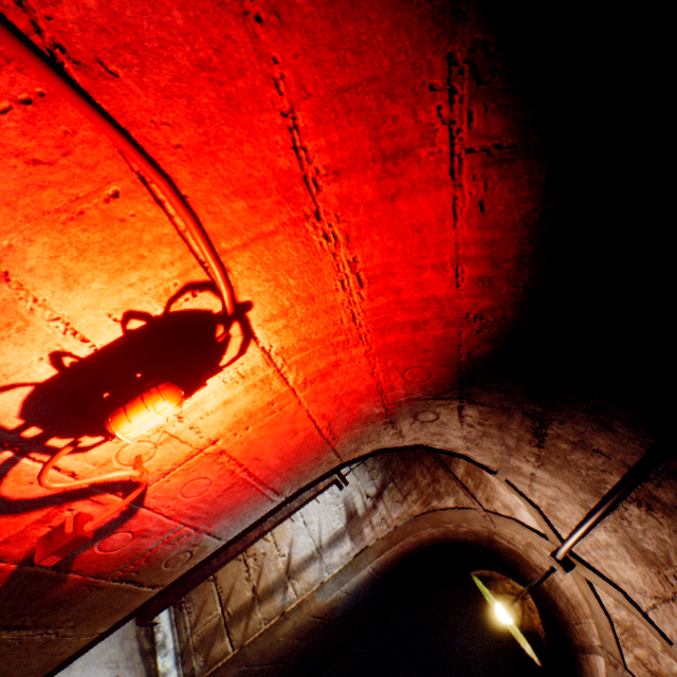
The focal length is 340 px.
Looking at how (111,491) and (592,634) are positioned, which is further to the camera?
(592,634)

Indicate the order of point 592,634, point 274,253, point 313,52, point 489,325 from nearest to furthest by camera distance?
1. point 313,52
2. point 274,253
3. point 489,325
4. point 592,634

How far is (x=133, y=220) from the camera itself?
2.37 feet

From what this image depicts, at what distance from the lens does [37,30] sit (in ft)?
1.70

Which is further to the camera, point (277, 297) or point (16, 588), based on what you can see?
point (16, 588)

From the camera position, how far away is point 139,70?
1.92 ft

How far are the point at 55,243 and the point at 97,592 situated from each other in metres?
1.44

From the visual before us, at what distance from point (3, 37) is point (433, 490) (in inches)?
134

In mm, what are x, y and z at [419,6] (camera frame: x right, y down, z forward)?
(135, -553, 564)

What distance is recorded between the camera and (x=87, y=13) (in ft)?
1.72

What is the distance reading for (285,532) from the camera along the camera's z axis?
3.38m

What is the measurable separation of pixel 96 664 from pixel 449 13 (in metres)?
3.96

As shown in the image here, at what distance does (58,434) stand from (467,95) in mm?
1257

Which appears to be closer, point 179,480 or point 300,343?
point 300,343

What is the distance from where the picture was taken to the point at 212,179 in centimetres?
73

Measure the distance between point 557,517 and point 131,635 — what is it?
3457 millimetres

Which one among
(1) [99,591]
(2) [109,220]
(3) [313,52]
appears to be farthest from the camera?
(1) [99,591]

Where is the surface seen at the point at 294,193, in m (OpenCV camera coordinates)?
(-0.10, -0.34, 0.79)

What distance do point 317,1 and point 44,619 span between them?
209 centimetres

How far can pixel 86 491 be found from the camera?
106 cm

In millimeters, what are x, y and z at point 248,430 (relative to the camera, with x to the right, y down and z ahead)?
(-341, 345, 1275)

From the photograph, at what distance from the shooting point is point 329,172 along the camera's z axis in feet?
2.53

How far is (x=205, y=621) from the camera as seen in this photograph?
121 inches
